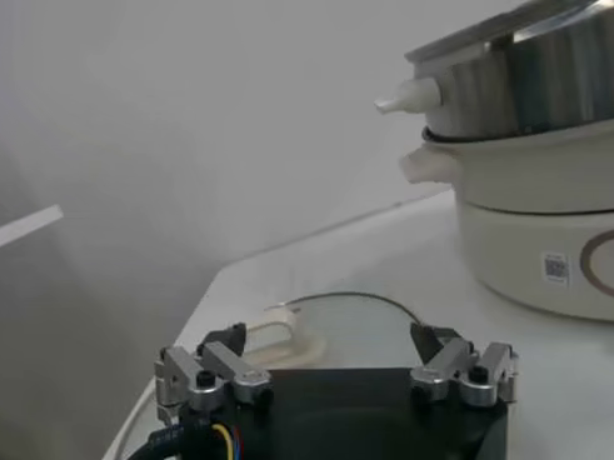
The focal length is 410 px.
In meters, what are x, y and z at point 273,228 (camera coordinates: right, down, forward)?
(-0.059, -0.003, 0.722)

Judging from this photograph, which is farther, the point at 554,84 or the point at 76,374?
the point at 76,374

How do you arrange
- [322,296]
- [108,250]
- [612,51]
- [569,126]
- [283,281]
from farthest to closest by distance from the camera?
[108,250], [283,281], [322,296], [569,126], [612,51]

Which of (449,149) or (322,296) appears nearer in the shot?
(449,149)

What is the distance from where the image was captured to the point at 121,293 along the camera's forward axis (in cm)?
77.7

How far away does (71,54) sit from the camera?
25.14 inches

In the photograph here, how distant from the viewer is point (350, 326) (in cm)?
40.7

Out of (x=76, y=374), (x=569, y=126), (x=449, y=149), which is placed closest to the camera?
(x=569, y=126)

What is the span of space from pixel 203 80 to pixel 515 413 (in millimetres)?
599

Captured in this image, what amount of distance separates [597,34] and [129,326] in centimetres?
82.4

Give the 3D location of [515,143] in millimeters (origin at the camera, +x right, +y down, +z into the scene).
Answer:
(132, -55, 262)

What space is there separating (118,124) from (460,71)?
1.884 feet

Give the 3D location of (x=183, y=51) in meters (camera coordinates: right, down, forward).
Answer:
(-0.190, -0.272, 0.631)

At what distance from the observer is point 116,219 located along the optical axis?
72.7 cm

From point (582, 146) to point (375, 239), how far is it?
14.64 inches

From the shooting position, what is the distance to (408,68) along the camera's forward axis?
2.055 ft

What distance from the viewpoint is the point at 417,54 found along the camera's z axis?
320mm

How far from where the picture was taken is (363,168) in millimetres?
680

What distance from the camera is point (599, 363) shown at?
26.3 cm

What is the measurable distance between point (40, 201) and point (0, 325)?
0.296m

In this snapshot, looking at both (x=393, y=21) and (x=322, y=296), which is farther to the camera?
(x=393, y=21)

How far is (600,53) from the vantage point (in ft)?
0.708

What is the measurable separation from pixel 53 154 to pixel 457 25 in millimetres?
676
